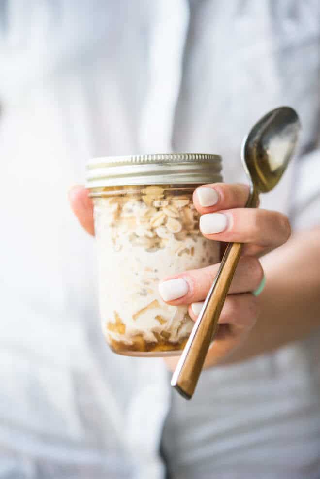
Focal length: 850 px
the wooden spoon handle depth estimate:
52.1 centimetres
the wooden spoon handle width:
1.3 centimetres
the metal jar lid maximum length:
8.6 centimetres
